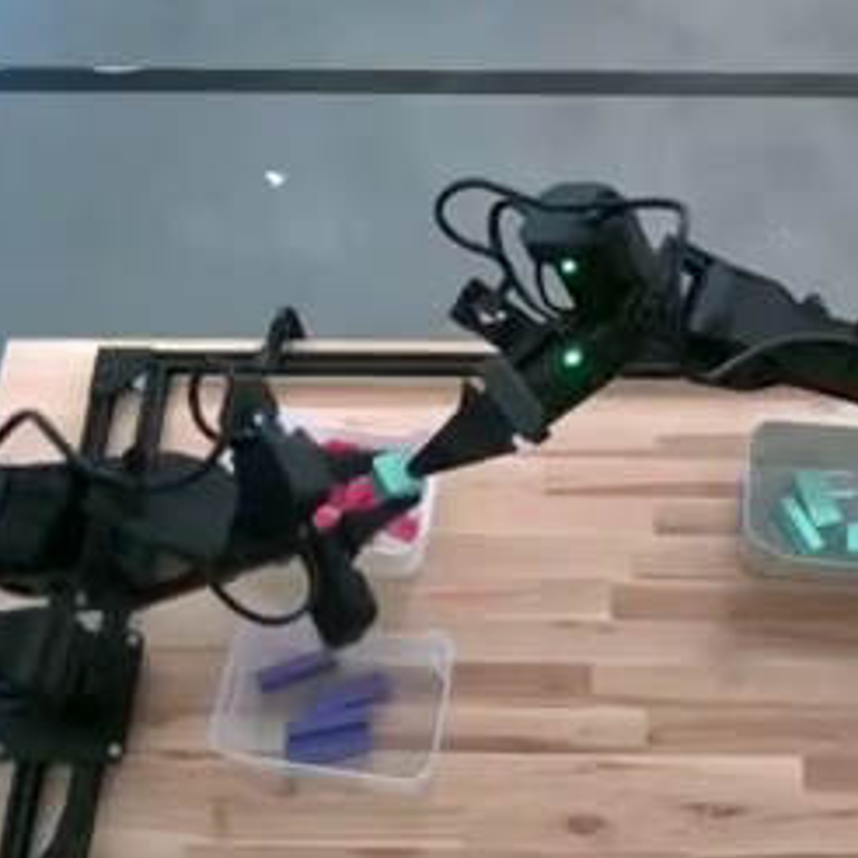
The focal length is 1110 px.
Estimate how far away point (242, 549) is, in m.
0.691
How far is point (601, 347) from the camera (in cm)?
75.9
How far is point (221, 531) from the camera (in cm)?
69.2
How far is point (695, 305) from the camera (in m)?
0.727
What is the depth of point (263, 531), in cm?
68.9
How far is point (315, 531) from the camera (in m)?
0.725
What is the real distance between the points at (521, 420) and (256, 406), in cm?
17.9
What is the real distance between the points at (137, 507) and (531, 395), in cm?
24.4
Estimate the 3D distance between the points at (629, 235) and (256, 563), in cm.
31.5
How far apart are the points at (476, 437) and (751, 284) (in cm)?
20.9
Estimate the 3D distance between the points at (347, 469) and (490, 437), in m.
0.103
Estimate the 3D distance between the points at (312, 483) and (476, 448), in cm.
12.6
